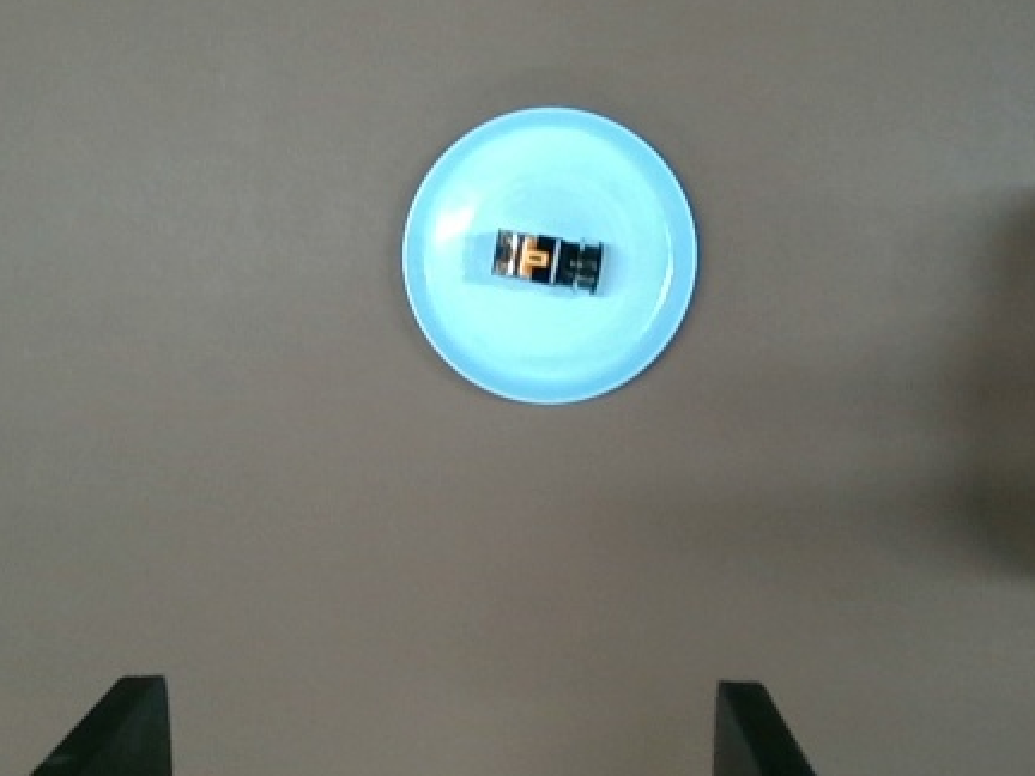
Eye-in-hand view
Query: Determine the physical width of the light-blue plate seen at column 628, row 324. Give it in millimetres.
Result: 187 millimetres.
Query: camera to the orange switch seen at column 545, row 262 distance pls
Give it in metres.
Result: 0.572 metres.
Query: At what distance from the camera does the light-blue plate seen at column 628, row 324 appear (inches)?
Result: 23.5 inches.
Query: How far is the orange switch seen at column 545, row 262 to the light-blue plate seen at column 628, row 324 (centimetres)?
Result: 7.1 centimetres.
